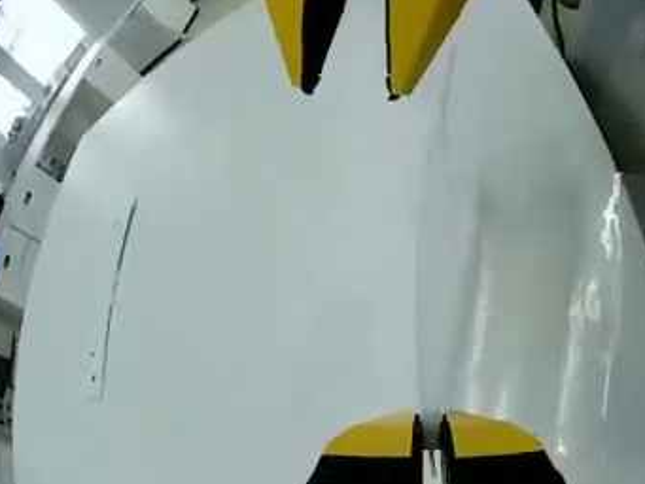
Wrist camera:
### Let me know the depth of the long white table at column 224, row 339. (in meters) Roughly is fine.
It's roughly 0.35 meters from the lens.

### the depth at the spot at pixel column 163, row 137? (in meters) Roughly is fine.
0.63 meters.

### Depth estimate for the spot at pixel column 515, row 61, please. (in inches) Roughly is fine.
11 inches or so.

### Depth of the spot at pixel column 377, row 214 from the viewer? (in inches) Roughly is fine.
Roughly 12 inches.

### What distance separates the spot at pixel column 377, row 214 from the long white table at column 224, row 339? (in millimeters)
Just about 175 millimeters.

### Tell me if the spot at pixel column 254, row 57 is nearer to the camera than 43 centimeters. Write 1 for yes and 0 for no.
0

